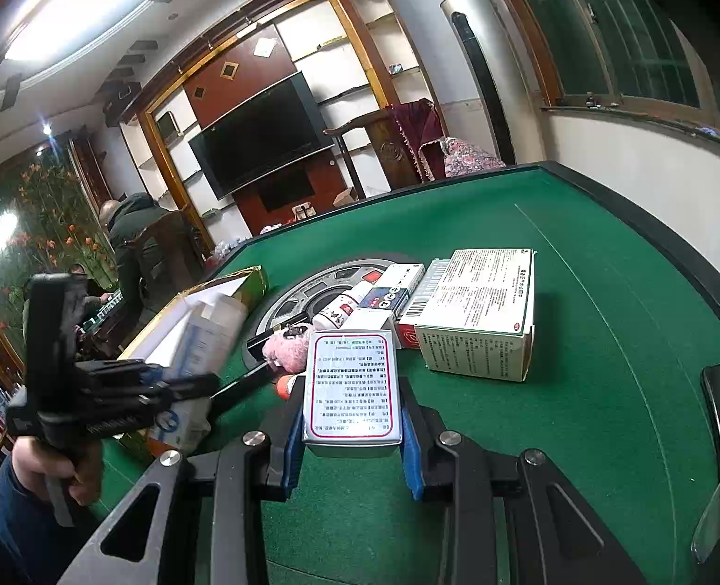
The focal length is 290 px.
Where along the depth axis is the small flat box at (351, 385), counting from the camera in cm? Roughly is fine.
10cm.
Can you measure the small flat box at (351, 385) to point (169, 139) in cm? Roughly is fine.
325cm.
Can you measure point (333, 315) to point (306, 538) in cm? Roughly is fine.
17cm.
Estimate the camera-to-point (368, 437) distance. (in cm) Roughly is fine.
9cm.
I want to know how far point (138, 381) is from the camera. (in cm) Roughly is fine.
17cm.
